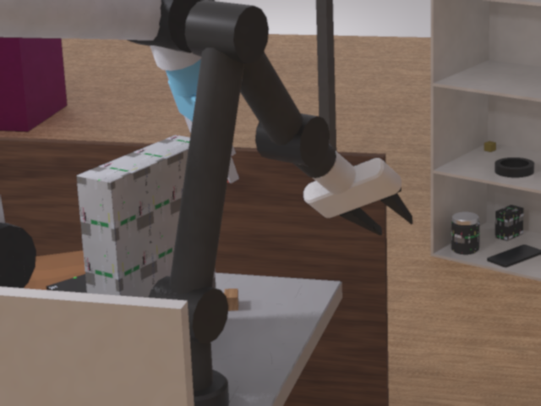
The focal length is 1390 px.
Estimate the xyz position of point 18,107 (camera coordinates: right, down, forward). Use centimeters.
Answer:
(-92.8, -35.0, 509.8)

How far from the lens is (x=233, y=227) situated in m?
2.470

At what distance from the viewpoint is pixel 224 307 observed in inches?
67.18

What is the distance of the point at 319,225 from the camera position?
2.425 metres

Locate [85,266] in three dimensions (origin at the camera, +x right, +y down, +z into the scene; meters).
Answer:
(-0.240, 0.083, 1.800)

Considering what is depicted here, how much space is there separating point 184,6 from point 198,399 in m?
0.543

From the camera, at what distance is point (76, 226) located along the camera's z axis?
8.380 feet

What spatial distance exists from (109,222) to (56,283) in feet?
1.190

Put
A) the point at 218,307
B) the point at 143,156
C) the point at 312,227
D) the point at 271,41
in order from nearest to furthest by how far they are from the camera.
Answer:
1. the point at 218,307
2. the point at 143,156
3. the point at 312,227
4. the point at 271,41

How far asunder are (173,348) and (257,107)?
0.491 metres

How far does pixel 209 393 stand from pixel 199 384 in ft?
0.059

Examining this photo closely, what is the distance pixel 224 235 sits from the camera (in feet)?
8.137

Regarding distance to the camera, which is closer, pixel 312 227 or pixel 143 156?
pixel 143 156

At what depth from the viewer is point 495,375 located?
312.3cm

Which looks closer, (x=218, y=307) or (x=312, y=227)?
(x=218, y=307)

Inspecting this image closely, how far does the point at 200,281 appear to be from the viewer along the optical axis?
5.518 ft

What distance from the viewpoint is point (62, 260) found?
2249mm

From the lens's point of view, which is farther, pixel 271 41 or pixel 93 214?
pixel 271 41

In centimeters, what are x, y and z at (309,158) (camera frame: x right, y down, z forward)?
(5.3, -5.9, 185.5)

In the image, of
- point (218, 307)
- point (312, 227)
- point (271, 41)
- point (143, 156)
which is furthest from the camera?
point (271, 41)

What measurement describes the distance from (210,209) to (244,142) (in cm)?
323.2

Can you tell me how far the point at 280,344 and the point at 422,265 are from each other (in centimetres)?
188.2

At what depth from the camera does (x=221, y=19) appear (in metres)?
1.642
